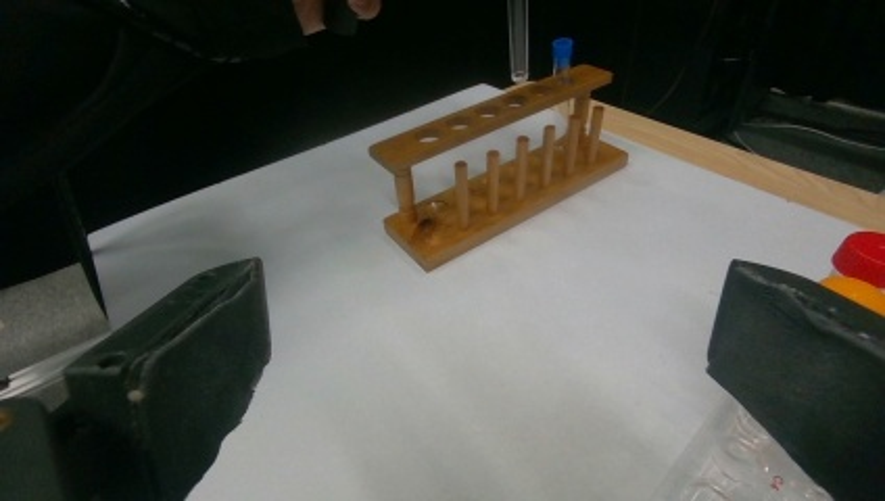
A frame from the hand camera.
> How broad is the wooden peg rack?
10.5 cm
> The wooden peg rack is how far from the camera?
37.5 cm
